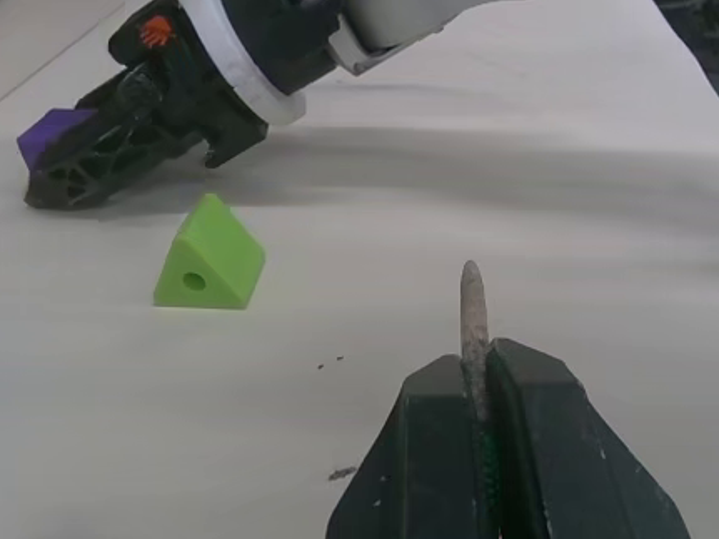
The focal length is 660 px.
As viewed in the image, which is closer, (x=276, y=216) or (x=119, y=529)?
(x=119, y=529)

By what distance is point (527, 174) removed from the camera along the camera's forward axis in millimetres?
283

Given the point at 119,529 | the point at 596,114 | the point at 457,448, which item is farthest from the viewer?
the point at 596,114

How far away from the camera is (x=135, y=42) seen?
25.4cm

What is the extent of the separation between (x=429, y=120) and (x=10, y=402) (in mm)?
220

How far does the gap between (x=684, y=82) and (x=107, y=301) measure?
1.033 ft

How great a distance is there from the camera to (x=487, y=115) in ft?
1.091

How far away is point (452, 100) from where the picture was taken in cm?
34.7

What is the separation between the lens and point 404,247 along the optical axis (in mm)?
246

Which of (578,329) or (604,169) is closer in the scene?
(578,329)

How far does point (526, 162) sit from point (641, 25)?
0.694 feet

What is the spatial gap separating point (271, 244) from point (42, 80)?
9.40 inches

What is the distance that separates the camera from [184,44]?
0.246 meters

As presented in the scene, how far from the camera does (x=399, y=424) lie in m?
0.074

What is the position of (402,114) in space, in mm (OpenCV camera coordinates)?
(23, -78, 338)

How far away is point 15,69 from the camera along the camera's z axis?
1.394 ft

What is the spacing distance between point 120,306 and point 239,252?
0.145 ft

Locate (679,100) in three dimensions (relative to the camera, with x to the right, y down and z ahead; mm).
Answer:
(168, -89, 336)

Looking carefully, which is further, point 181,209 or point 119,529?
point 181,209

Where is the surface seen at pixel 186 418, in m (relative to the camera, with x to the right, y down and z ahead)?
(-0.049, 0.042, 0.189)

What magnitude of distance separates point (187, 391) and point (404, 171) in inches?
5.58

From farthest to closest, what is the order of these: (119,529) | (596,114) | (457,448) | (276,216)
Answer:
1. (596,114)
2. (276,216)
3. (119,529)
4. (457,448)

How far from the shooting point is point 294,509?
0.161m
